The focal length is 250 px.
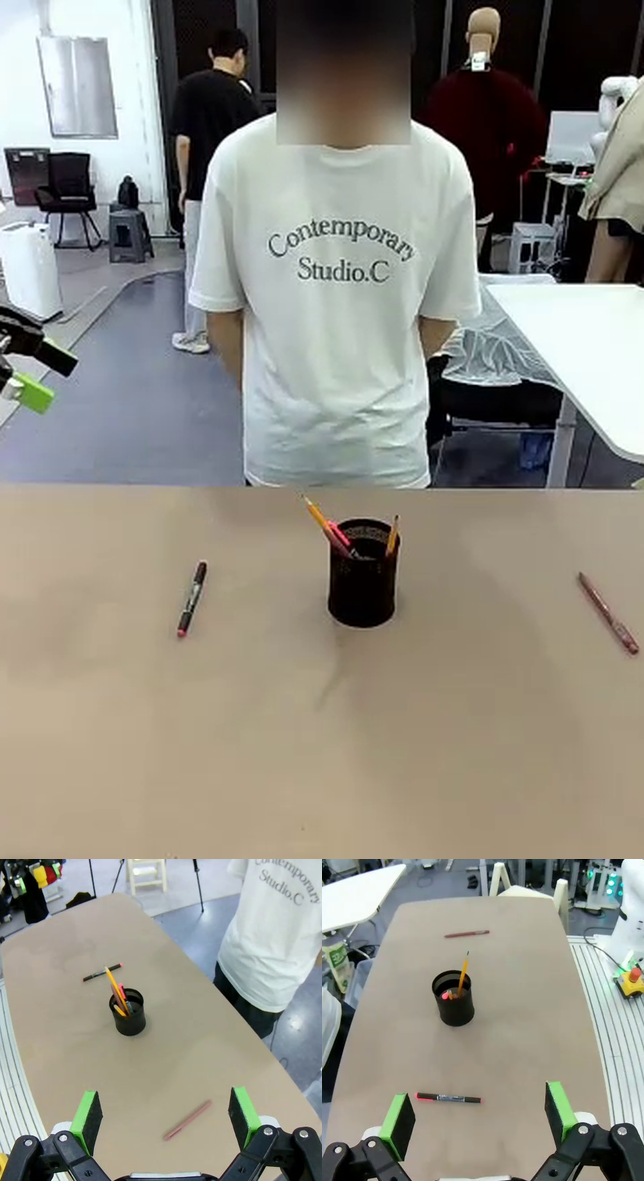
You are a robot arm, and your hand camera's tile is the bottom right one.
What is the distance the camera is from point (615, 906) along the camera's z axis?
2.414 m

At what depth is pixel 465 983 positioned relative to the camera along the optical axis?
21.15 inches

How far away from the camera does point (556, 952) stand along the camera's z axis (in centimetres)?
68.2

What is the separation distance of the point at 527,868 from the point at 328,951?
2.262m

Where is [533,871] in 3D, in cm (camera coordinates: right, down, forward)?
(58.7, -168.6, 239.5)

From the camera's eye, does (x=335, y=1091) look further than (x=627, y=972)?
No

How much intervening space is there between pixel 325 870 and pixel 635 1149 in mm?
3702

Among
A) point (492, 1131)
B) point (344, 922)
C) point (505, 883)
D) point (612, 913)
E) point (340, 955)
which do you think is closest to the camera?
point (492, 1131)

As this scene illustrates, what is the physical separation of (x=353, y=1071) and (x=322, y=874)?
3.232 meters

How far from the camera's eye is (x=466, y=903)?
0.848 m

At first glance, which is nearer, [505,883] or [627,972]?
[627,972]

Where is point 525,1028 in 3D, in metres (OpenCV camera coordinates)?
(0.095, 0.020, 0.548)

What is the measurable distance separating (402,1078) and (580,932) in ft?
7.361

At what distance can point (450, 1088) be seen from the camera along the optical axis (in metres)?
0.481

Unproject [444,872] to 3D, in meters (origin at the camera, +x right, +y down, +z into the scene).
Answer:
(-0.526, -2.099, 3.015)

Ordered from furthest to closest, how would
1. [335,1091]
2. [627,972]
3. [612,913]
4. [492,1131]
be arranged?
[612,913] → [627,972] → [335,1091] → [492,1131]

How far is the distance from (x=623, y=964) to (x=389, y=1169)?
37.16 inches

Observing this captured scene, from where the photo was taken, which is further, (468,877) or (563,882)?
(468,877)

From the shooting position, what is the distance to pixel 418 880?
2.921 meters

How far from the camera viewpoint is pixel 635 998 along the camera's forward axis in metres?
0.747

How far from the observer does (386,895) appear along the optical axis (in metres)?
0.969

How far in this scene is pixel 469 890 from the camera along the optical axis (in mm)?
2643

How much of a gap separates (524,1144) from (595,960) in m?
0.725
